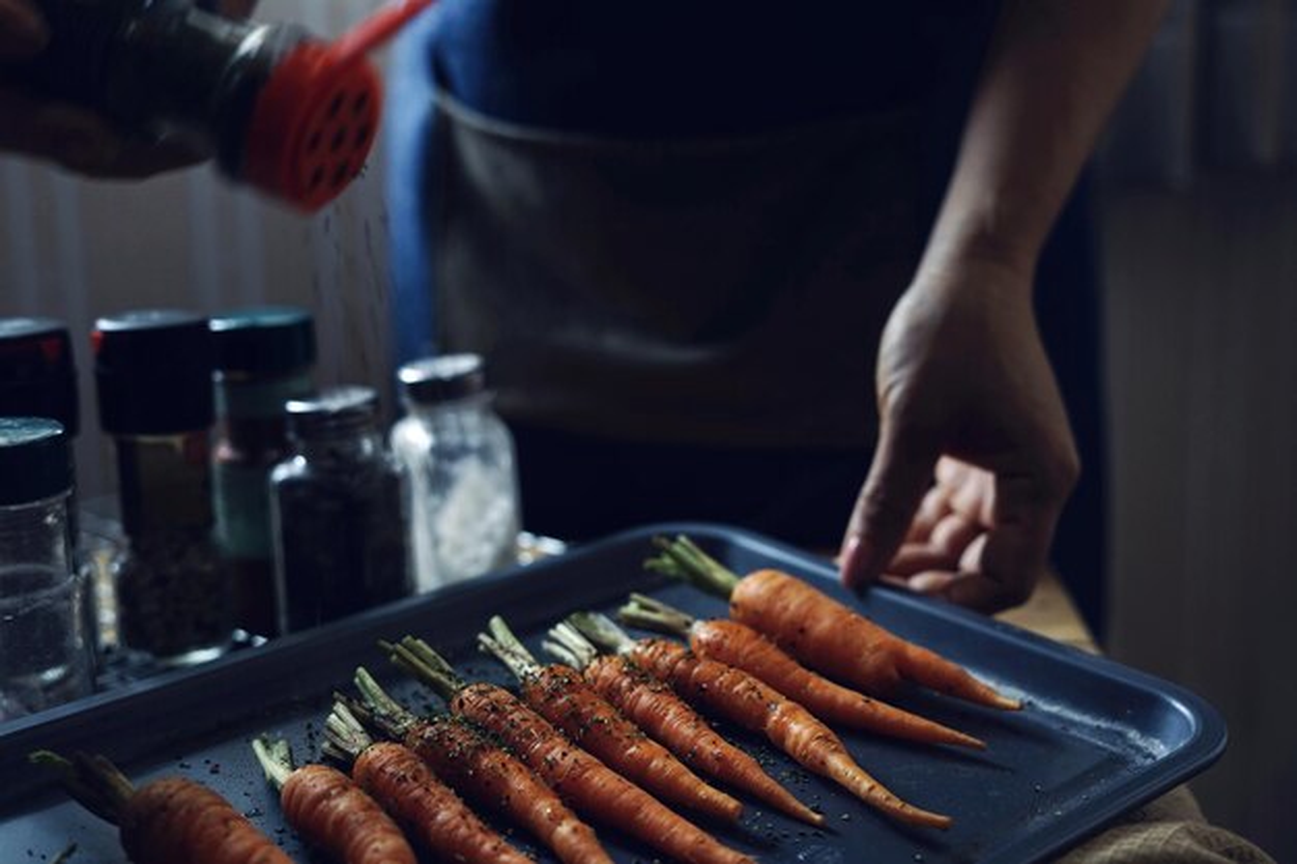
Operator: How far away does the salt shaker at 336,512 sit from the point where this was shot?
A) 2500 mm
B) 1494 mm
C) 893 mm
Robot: C) 893 mm
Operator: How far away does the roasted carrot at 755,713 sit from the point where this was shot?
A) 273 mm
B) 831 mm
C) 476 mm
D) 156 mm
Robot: B) 831 mm
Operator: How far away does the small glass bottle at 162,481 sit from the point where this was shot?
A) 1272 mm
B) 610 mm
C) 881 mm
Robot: C) 881 mm
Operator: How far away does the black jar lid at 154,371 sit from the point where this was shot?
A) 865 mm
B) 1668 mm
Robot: A) 865 mm
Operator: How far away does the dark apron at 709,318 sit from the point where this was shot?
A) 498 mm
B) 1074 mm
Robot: B) 1074 mm
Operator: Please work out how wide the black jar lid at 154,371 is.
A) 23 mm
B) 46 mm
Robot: B) 46 mm
